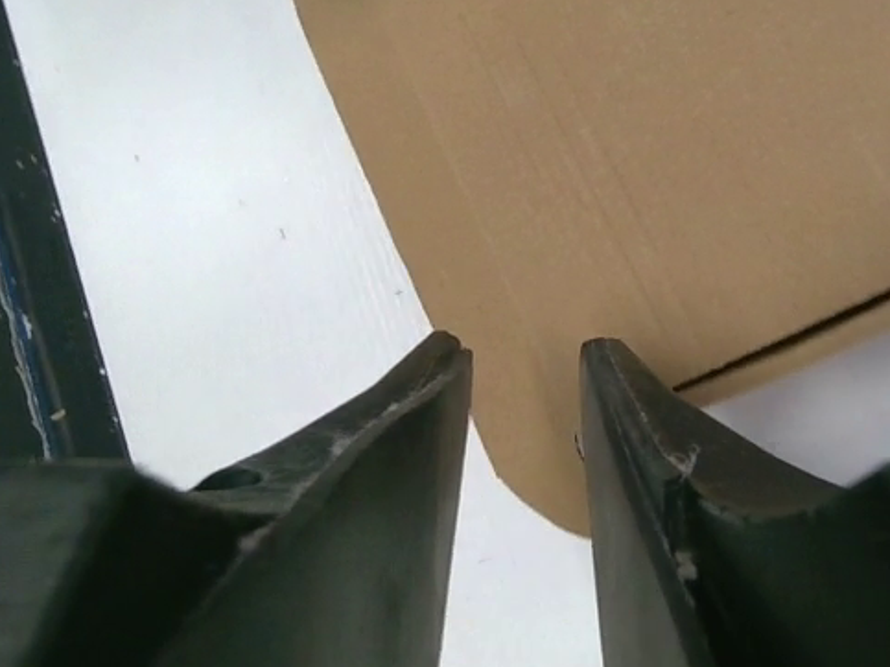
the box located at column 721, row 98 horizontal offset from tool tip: 4.4 cm right
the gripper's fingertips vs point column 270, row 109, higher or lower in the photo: lower
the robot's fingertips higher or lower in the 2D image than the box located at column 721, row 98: lower
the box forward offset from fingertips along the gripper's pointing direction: 5.0 cm
